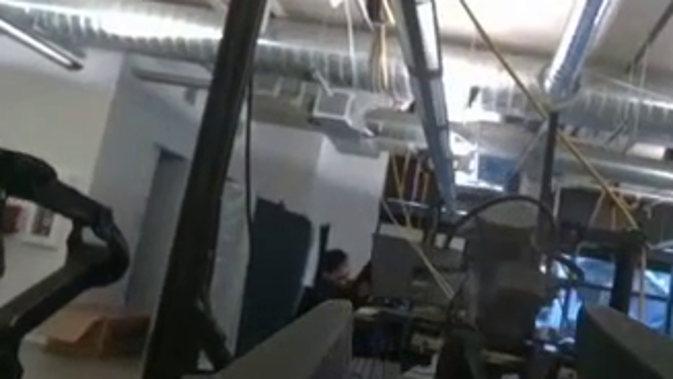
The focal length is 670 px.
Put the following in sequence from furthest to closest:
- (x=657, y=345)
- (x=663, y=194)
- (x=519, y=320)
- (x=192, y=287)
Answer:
(x=663, y=194) > (x=192, y=287) > (x=519, y=320) > (x=657, y=345)

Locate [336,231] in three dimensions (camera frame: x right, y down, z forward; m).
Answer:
(0.016, 0.323, 5.122)

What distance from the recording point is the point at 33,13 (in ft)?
14.75

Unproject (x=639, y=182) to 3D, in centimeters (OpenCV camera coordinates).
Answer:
(221.2, -5.6, 465.1)

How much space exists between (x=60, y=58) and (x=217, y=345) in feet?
15.64

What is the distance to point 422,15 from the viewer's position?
2724 mm

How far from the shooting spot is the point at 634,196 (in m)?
4.73

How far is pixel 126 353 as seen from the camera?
4.88 m

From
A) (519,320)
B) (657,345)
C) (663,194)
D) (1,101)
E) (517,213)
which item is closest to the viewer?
(657,345)

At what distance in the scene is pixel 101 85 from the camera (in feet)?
16.64

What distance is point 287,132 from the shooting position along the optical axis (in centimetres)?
538.1

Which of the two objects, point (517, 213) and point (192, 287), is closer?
point (517, 213)

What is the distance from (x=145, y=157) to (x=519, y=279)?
5.09m

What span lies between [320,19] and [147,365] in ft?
11.85

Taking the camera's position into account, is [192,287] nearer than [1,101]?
Yes

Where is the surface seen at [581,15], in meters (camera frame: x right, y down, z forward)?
(1.111, -0.789, 2.934)

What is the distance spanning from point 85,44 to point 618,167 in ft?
12.28

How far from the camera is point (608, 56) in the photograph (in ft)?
12.66

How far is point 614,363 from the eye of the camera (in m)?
0.09

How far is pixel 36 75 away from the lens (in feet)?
16.79

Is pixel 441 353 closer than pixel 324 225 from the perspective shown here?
Yes

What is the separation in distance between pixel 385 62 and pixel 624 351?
4.03 meters

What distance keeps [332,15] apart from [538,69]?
127.6 centimetres
